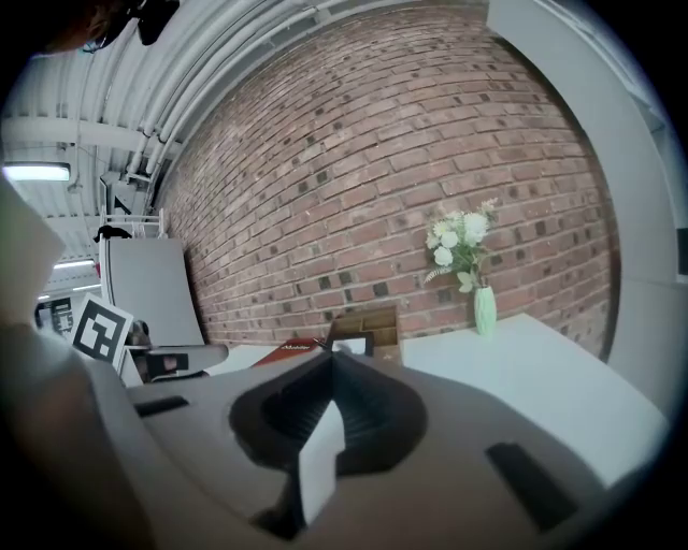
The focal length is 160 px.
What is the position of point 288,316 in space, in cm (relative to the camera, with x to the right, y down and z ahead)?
(-19.0, 16.6, 61.6)

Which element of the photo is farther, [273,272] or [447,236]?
[273,272]

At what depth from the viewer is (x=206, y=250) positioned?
81.0 centimetres

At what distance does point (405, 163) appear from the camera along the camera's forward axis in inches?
15.61

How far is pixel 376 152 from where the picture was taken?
42.1cm

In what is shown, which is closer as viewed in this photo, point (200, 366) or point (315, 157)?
point (200, 366)

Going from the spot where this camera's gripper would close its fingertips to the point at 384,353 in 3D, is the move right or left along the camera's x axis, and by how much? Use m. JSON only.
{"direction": "right", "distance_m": 0.110}

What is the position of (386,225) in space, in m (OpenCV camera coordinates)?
(0.143, -0.142, 0.443)

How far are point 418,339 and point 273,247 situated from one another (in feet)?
1.958

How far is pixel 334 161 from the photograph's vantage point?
474mm

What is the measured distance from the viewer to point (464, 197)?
35.0 cm

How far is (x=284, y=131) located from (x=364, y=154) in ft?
1.270

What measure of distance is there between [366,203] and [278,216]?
33.1cm

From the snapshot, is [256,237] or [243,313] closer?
[256,237]

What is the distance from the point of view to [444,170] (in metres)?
0.359

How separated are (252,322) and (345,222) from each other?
0.626m

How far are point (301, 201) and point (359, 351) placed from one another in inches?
19.83

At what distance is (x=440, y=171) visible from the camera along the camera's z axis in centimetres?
36.5

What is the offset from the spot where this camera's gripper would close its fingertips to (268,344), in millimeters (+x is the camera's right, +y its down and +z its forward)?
(-310, 272, 578)

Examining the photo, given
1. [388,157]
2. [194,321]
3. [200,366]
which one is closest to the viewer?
[200,366]

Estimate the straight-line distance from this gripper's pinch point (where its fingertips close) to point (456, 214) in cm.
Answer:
37.4

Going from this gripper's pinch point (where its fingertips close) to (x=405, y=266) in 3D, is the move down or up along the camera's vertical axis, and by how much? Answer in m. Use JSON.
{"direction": "up", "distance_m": 0.074}

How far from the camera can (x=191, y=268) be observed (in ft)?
3.027

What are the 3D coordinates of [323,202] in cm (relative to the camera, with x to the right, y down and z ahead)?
(-4.5, -23.8, 50.8)

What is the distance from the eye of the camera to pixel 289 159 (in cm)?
53.4

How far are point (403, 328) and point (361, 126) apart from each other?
666 millimetres

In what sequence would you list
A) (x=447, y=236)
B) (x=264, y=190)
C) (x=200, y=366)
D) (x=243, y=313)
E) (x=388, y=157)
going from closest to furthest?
(x=200, y=366), (x=447, y=236), (x=388, y=157), (x=264, y=190), (x=243, y=313)
